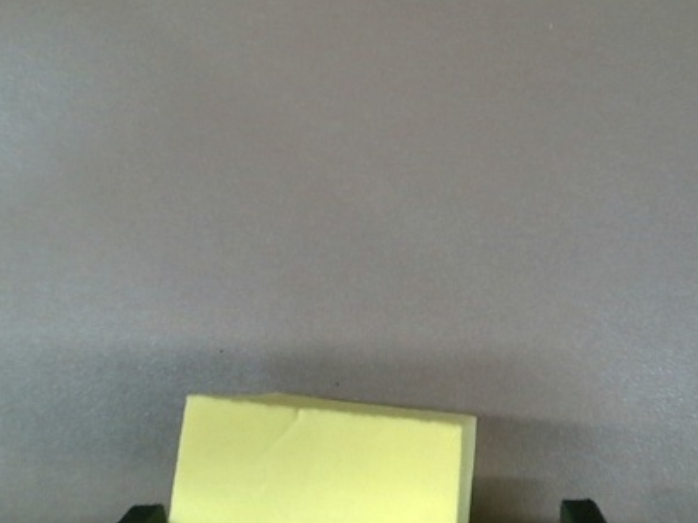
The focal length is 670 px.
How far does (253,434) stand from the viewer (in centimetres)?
14.4

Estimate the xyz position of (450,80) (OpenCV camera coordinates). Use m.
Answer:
(0.032, -0.058, 0.211)

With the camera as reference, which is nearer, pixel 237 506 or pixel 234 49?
pixel 237 506

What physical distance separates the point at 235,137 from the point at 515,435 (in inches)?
5.10

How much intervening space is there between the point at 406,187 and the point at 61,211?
11.8 centimetres

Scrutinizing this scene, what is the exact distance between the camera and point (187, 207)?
8.79 inches

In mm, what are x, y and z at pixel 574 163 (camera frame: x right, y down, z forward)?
(68, -30, 196)

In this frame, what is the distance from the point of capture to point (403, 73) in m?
0.215

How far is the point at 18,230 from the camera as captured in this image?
23.7 cm

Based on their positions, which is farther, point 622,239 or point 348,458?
point 622,239

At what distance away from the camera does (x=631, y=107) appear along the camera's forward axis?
0.641ft

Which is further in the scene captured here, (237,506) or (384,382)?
(384,382)

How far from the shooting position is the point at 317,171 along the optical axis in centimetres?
21.5

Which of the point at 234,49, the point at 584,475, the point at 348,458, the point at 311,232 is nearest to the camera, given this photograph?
the point at 348,458

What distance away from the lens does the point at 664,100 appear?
19.3 centimetres

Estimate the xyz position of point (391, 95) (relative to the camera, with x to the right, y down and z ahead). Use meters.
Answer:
(0.014, -0.053, 0.215)

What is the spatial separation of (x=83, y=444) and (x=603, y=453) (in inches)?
6.18

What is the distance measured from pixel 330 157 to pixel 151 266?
0.068m

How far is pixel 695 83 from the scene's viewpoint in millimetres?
192

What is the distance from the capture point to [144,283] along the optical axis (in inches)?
8.71

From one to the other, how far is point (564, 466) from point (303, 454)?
81 millimetres

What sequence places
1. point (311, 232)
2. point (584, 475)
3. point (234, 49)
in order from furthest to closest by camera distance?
point (234, 49) > point (311, 232) > point (584, 475)

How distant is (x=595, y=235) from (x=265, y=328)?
103mm
